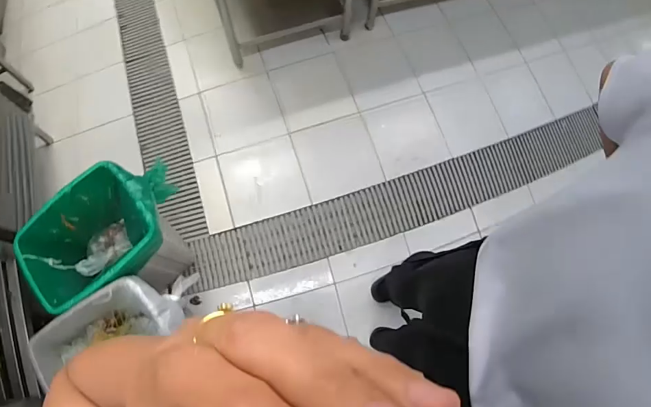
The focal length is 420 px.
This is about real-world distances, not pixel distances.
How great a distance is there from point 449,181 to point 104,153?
4.729 ft

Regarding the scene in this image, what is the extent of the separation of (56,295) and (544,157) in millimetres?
1946

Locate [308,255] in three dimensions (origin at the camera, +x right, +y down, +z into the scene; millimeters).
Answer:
(-60, 190, 1563)

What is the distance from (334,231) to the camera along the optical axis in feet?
5.193

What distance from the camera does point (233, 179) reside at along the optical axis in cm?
159.6

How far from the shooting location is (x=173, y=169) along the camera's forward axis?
5.271ft

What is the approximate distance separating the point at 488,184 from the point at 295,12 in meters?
1.089

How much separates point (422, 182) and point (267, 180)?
621 mm

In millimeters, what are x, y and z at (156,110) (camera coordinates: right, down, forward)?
(-706, -394, 1648)

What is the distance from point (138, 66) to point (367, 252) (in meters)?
1.271

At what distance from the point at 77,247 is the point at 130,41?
42.77 inches

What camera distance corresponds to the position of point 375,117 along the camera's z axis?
1662 mm

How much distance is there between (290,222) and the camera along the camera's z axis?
61.85 inches

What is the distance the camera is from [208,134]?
1.643m

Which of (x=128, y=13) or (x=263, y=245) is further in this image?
(x=128, y=13)

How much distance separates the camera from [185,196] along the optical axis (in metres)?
1.582

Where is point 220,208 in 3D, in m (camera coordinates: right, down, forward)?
(-0.395, 0.020, 1.563)

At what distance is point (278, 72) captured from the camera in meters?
1.698

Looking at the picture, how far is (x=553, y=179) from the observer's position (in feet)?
5.511
